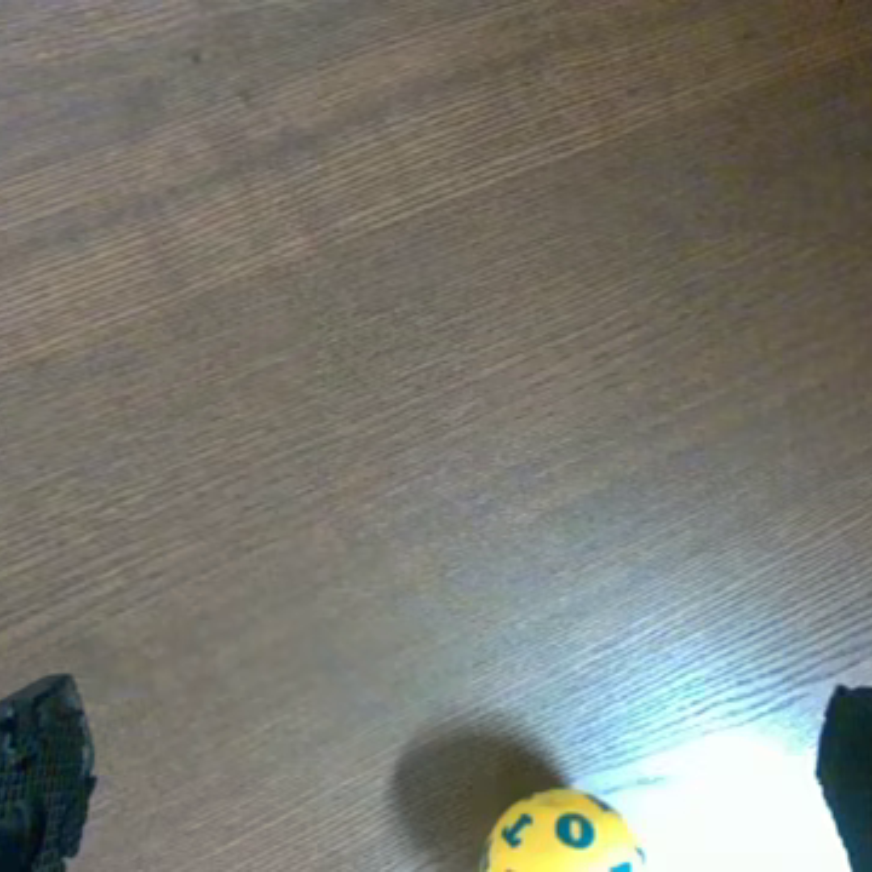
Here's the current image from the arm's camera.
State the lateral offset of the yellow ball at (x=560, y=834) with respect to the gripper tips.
3.4cm to the right

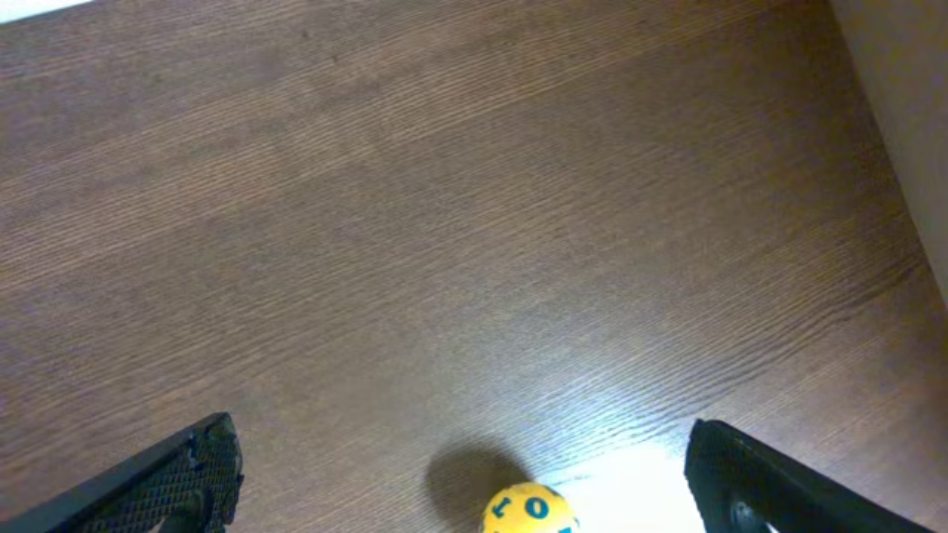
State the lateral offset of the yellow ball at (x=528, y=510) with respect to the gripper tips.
3.4cm to the right

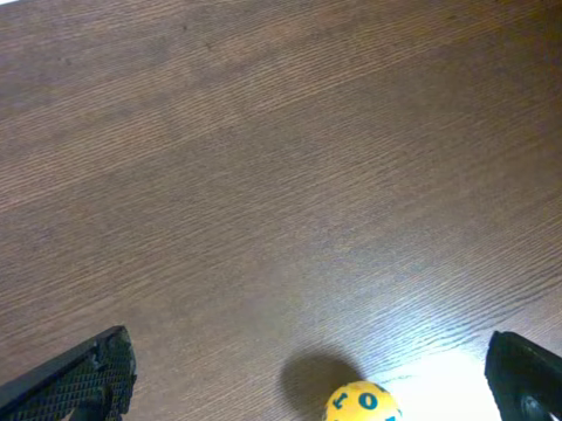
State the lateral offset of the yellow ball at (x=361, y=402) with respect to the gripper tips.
3.4cm to the right

